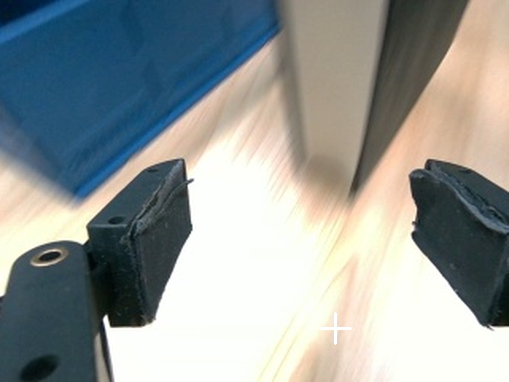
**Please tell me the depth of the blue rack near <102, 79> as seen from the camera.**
19.9 centimeters.

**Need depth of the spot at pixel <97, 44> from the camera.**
18.8 centimeters.

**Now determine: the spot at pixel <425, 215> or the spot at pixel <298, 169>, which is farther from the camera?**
The spot at pixel <298, 169>.

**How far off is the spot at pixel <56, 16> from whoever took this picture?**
16.7 centimeters.

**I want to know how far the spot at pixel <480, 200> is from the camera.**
7.7 centimeters.

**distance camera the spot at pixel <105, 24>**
18.7 centimeters.

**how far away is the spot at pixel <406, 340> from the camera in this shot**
14.9 centimeters.

